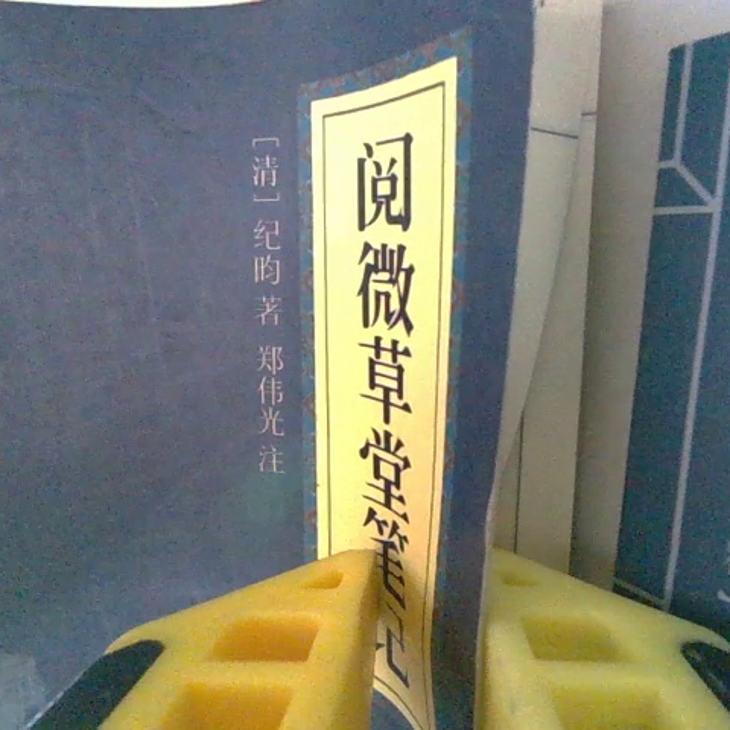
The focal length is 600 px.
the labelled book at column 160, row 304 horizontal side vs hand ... Left.
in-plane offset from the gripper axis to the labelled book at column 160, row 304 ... 5 centimetres left and 3 centimetres up.
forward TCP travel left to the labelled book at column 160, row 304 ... 4 centimetres.
